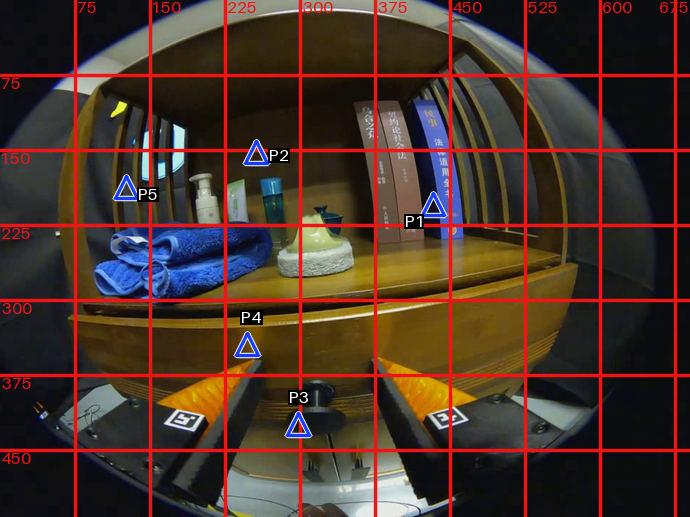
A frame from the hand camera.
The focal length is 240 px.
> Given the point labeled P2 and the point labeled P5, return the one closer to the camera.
point labeled P5
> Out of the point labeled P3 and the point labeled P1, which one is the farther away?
point labeled P1
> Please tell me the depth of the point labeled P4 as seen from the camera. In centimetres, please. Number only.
12
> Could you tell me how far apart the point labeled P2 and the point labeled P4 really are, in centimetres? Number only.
48
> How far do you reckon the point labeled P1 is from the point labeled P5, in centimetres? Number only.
47
